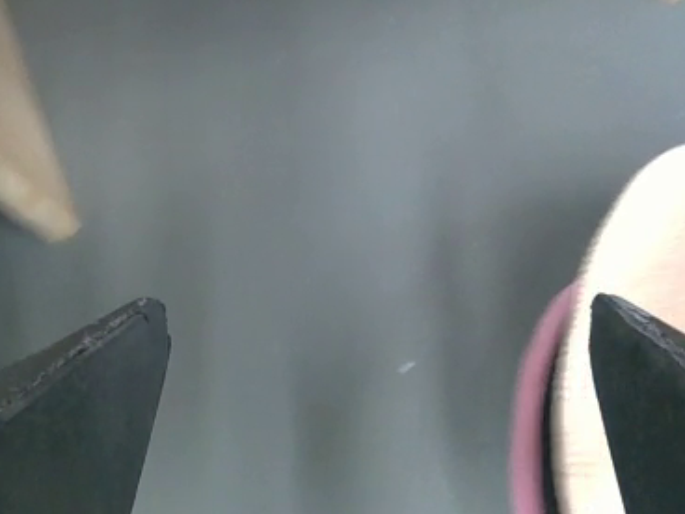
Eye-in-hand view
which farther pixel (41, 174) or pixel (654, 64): Pixel (654, 64)
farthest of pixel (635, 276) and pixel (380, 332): Pixel (380, 332)
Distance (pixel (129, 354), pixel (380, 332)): 25.8 centimetres
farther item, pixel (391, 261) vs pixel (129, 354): Pixel (391, 261)
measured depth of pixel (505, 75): 41.8 centimetres
